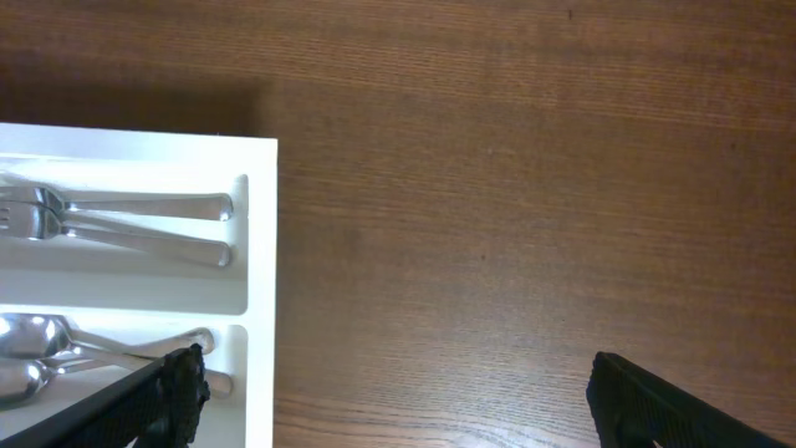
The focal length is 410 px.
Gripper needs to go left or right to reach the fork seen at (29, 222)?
For the fork seen at (29, 222), it's left.
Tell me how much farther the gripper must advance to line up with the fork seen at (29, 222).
Roughly 7.7 in ahead of the tips.
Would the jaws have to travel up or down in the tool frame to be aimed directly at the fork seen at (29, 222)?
Go down.
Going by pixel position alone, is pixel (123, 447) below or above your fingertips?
Pixel (123, 447) appears below the fingertips in the photo.
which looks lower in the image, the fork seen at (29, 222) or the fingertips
The fingertips are lower in the image.
